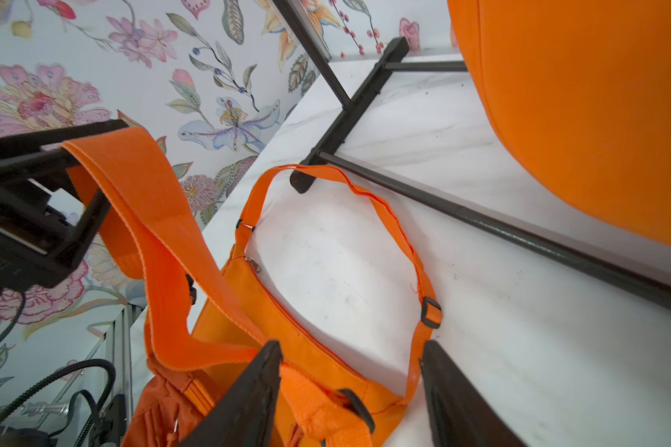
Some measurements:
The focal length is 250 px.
I need to point straight at the orange bag seen at [150, 224]. How much left/right, how much up/down?
113 millimeters to the left, 21 millimeters up
The distance from the gripper fingertips to the dark plastic buckle seen at [428, 300] is what?
141 millimeters
Quick check: fingertips to the orange bag seen at [150, 224], along the approach axis, how far?
59 millimeters
how far r the fingers from the strap seen at [329, 173]
283 millimeters
